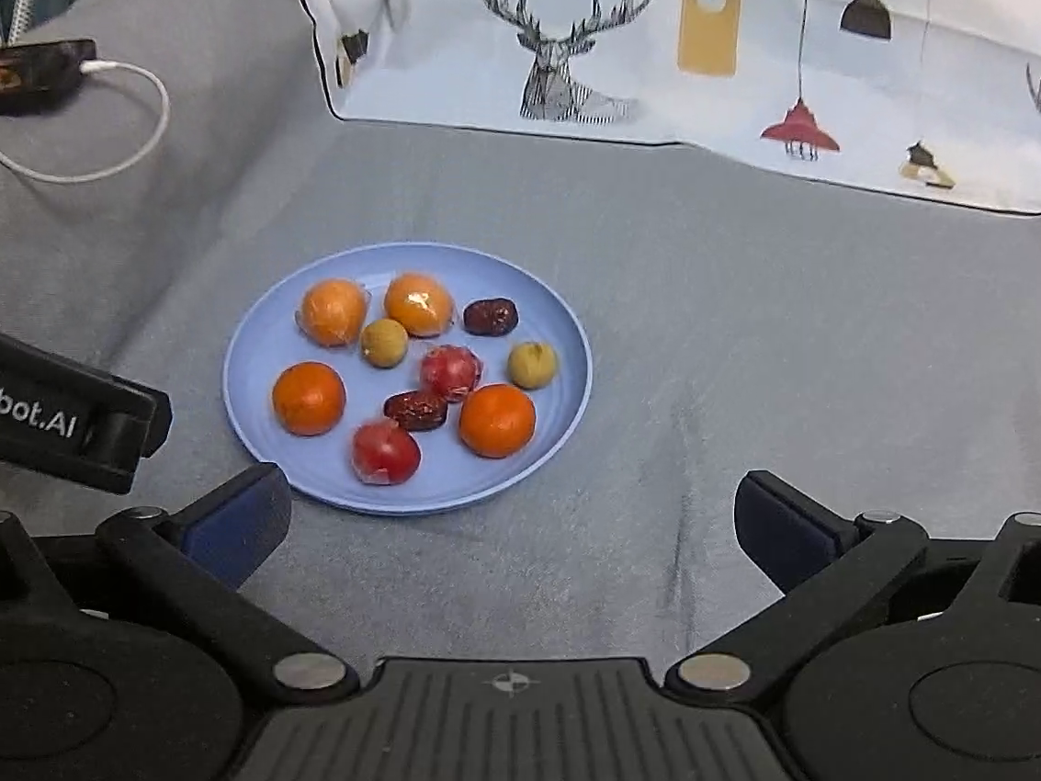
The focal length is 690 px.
Width of the plastic-wrapped red fruit at (x=384, y=451) please. In inches, please. Just the number.
1.3
The plastic-wrapped red fruit at (x=384, y=451) vs the blue plate at (x=267, y=344), which is nearer the lens?
plastic-wrapped red fruit
How far off is the gray bed cover at (x=956, y=368) from the blue plate at (x=267, y=344), in inches? Just the number.
17.5
